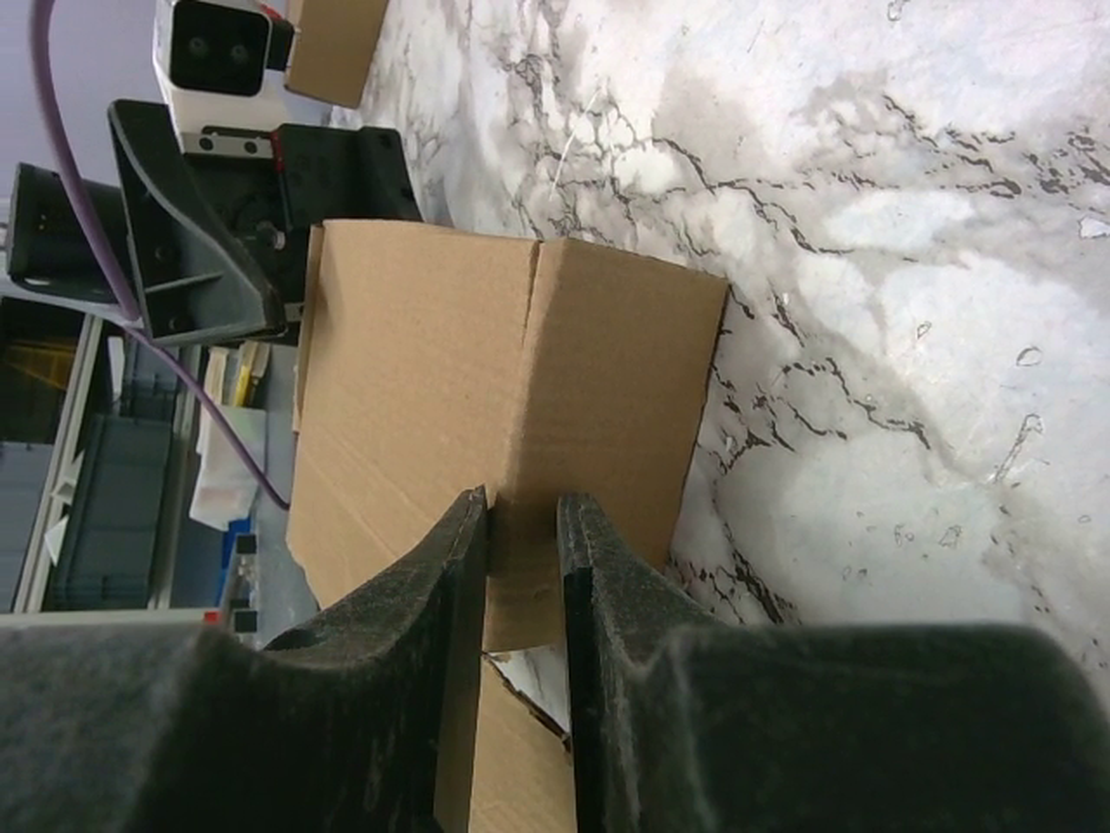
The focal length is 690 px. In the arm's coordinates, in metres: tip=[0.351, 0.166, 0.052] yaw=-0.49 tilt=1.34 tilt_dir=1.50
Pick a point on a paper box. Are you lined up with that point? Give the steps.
Paper box: at (529, 368)
Where the gripper would land if lowered vertically: (536, 503)
Error right in the image ~ 0.014 m
Error up in the image ~ 0.025 m
Image right, in the arm's axes = (cos(yaw), sin(yaw)) = (cos(-0.49), sin(-0.49)) = (0.882, -0.471)
Image up, in the arm's axes = (-sin(yaw), cos(yaw)) = (0.471, 0.882)
Move = error right * image right + error up * image up = 0.014 * (0.882, -0.471) + 0.025 * (0.471, 0.882) = (0.024, 0.015) m
New position = tip + move = (0.351, 0.166) + (0.024, 0.015) = (0.375, 0.181) m
Length of the move = sqrt(0.024**2 + 0.015**2) = 0.028 m
Lined up (within 0.02 m)? 0.028 >= 0.02, so no
